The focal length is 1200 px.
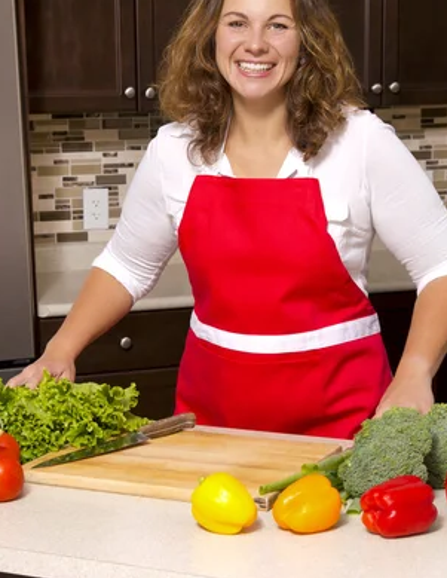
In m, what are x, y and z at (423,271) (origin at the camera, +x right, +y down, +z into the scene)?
(0.38, -0.03, 2.26)

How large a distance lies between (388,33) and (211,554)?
98.5 inches

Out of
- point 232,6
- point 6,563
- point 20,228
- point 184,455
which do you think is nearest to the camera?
point 6,563

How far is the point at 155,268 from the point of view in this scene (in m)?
2.48

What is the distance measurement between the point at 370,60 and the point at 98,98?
86 cm

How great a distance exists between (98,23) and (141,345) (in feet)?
3.03

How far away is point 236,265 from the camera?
2.37 metres

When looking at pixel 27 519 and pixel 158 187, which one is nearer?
pixel 27 519

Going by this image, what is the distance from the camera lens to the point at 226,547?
152 centimetres

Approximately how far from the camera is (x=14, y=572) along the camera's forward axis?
1528 mm

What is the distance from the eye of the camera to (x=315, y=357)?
7.77 ft

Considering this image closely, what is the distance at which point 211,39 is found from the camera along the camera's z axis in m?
2.34

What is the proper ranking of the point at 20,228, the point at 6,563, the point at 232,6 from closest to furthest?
the point at 6,563 < the point at 232,6 < the point at 20,228

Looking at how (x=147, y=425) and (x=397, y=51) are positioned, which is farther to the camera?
(x=397, y=51)

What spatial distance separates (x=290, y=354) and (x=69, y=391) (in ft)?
1.97

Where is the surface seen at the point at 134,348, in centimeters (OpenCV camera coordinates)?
(-25, 16, 332)

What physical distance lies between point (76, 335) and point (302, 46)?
0.70 meters

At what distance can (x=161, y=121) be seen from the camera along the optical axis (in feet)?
12.9

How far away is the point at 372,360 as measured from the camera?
8.00 feet

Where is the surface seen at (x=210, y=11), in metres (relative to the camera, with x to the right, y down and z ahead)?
(-0.03, -0.54, 2.31)

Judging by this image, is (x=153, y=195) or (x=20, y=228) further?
(x=20, y=228)

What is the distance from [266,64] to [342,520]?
98cm

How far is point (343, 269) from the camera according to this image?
2.37 metres
